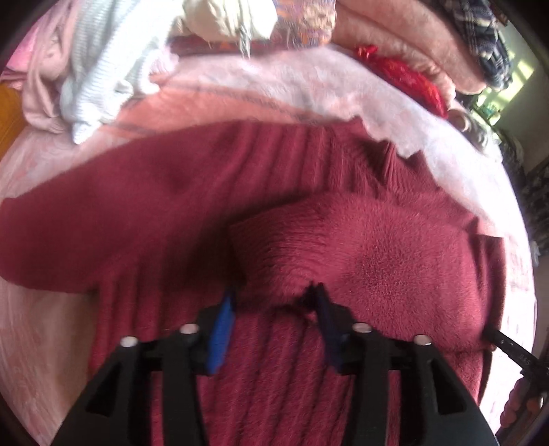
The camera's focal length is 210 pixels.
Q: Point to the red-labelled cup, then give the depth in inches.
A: This image doesn't seem to have a red-labelled cup in it.
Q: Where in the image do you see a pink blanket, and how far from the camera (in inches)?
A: x=309, y=89, 11 in
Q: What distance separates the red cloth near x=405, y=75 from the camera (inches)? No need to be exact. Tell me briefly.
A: It's roughly 14 in from the lens.
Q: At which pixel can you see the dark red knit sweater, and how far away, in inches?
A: x=192, y=192, 6 in
